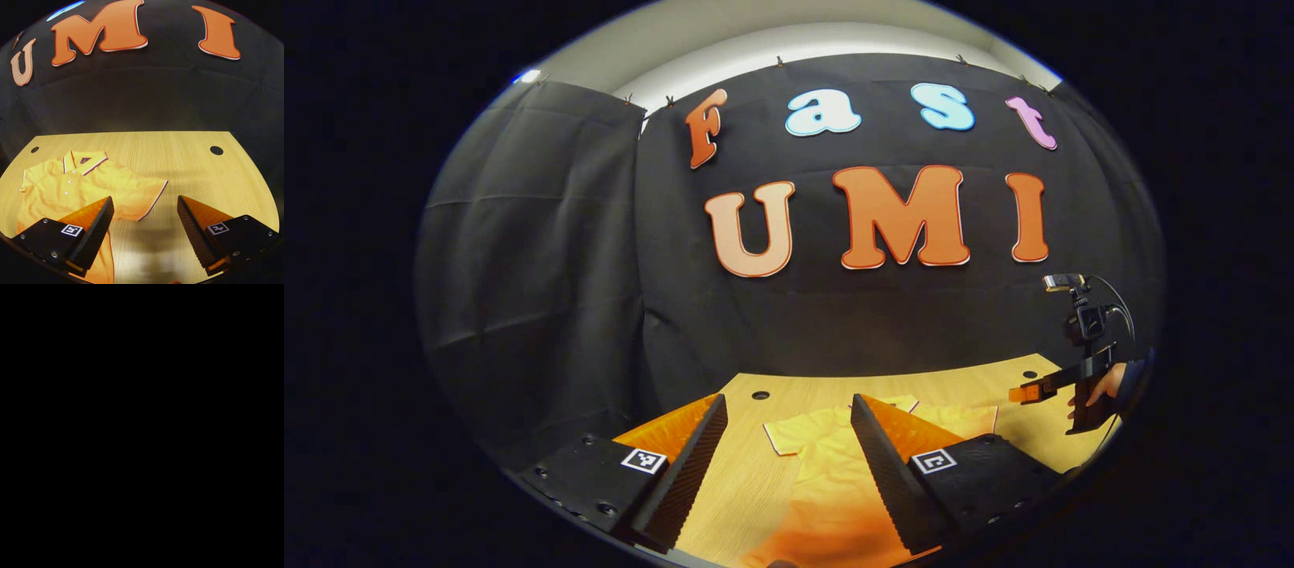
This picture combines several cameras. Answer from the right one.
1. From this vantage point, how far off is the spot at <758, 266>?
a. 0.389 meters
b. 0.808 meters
b
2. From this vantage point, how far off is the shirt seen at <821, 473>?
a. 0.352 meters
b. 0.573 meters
a
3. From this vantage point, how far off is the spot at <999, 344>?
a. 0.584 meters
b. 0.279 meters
a
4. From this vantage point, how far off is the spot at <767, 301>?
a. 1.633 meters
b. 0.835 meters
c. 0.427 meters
b
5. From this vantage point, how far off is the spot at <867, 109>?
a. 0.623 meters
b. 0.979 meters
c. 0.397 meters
a
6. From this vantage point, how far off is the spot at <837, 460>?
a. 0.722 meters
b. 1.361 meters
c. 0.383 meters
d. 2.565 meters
c
